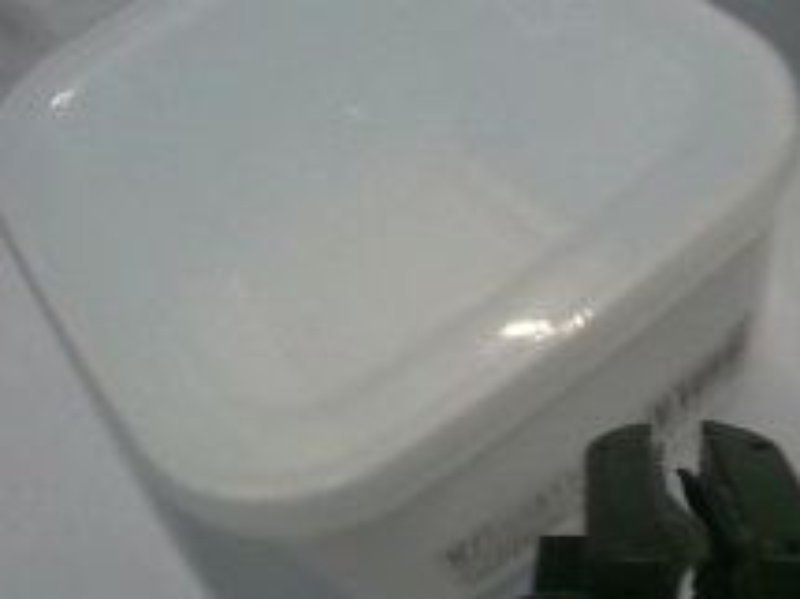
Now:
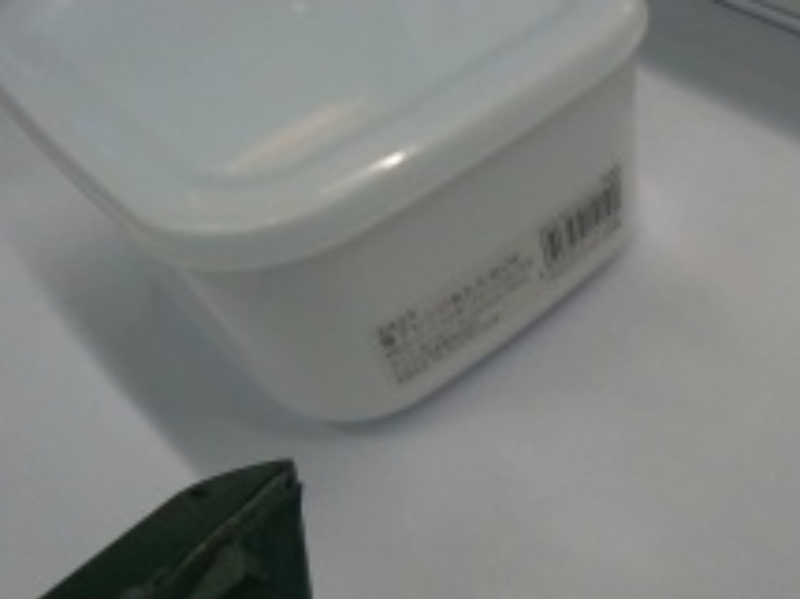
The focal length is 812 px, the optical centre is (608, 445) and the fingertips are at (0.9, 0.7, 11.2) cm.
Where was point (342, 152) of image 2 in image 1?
[417, 368]
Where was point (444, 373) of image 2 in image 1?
[521, 561]
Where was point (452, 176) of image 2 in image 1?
[546, 400]
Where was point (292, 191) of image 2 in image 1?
[353, 434]
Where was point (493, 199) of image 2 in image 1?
[593, 397]
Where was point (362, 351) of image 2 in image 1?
[429, 569]
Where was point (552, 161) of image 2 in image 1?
[668, 339]
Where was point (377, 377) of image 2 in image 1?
[446, 584]
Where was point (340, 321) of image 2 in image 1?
[405, 549]
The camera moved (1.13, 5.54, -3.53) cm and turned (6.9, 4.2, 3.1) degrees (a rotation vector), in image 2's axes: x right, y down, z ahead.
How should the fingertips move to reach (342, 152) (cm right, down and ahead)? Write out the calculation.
Same point in image 1: (417, 368)
Lens distortion: small
With the camera's turn undone = (417, 368) rotated by (-6.9, -4.2, -3.1) degrees = (352, 478)
Parallax in y = 478 − 152 = 326 px
Pixels from centre = 478 − 445 = 33 px
Depth = (focal length × move down − pixels from centre × move ahead) ÷ parallax = (812 × 5.54 − 33 × (-3.53)) ÷ 326 = (4498.48 − (-116.49)) ÷ 326 = 4614.97 ÷ 326 = 14.2 cm
Right of the camera = (x − centre x) × depth ÷ focal length = (342 − 608) × 14.2 ÷ 812 = -4.7 cm
Down from the camera = (y − centre y) × depth ÷ focal length = (152 − 445) × 14.2 ÷ 812 = -5.1 cm
From the fingertips = (right, down, depth) − fingertips = (-4.7, -5.1, 14.2) − (0.9, 0.7, 11.2) = (-5.6, -5.8, 3.0) cm
Between the fingers? no
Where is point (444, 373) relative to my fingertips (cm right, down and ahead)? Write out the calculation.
Same point in image 1: (521, 561)
Lens distortion: small
With the camera's turn undone = (521, 561) rotated by (-6.9, -4.2, -3.1) degrees = (467, 671)
Parallax in y = 671 − 373 = 298 px
Pixels from centre = 671 − 445 = 226 px
Depth = (focal length × move down − pixels from centre × move ahead) ÷ parallax = (812 × 5.54 − 226 × (-3.53)) ÷ 298 = (4498.48 − (-797.78)) ÷ 298 = 5296.26 ÷ 298 = 17.8 cm
Right of the camera = (x − centre x) × depth ÷ focal length = (444 − 608) × 17.8 ÷ 812 = -3.6 cm
Down from the camera = (y − centre y) × depth ÷ focal length = (373 − 445) × 17.8 ÷ 812 = -1.6 cm
From the fingertips = (right, down, depth) − fingertips = (-3.6, -1.6, 17.8) − (0.9, 0.7, 11.2) = (-4.5, -2.3, 6.6) cm
Between the fingers? no
